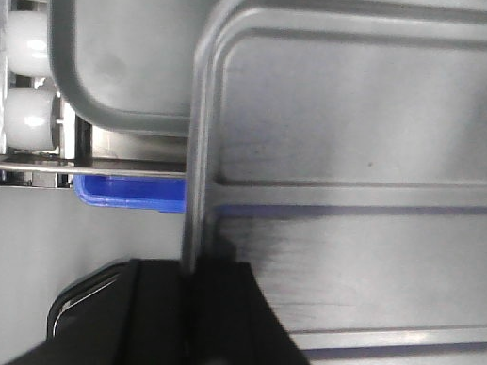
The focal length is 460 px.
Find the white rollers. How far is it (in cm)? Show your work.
Position in the image: (25, 37)
Edge pixels: (25, 11), (25, 75)
Span in pixels = 75 - 11 = 64 px
Actual span ≈ 3.3 cm
Depth = focal length · actual span / span in pixels = 460 · 3.3 / 64 = 23.7 cm
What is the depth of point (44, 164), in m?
0.25
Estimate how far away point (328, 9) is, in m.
0.12
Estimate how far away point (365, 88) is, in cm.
13.1
